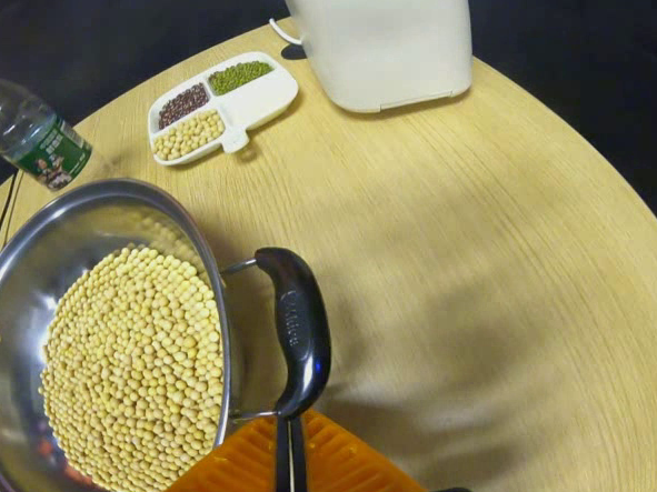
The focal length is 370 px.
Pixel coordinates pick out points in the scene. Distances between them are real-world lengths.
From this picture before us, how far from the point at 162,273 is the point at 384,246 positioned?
14.7cm

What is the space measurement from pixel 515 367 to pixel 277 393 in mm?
127

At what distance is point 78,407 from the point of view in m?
0.190

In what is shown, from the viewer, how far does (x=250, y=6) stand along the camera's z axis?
438 millimetres

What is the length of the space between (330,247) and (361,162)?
0.077 meters

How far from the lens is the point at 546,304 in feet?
0.548

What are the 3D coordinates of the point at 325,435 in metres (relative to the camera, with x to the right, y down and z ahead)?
(0.001, 0.075, 0.108)

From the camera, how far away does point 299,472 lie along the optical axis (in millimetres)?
84

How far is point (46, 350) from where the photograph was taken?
222mm

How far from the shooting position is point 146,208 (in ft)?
0.676

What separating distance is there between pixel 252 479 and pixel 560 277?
0.616 ft

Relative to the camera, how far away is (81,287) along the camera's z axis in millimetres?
238

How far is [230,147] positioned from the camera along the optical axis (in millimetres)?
259

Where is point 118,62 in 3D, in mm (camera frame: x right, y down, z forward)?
(-322, -344, 428)

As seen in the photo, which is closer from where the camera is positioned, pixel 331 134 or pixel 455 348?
pixel 455 348

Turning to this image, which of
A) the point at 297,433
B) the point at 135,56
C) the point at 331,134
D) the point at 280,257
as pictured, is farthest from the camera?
the point at 135,56

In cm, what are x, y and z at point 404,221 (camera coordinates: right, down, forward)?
(4.6, -1.7, 21.4)

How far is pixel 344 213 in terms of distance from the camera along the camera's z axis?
0.743ft

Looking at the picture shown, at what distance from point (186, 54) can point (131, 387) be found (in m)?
0.551

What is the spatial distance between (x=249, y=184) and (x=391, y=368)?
17.7cm

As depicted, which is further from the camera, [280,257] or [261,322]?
[261,322]

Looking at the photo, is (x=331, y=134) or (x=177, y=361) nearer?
(x=177, y=361)

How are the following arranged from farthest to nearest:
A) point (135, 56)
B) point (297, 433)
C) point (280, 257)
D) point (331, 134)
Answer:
point (135, 56) > point (331, 134) > point (280, 257) > point (297, 433)
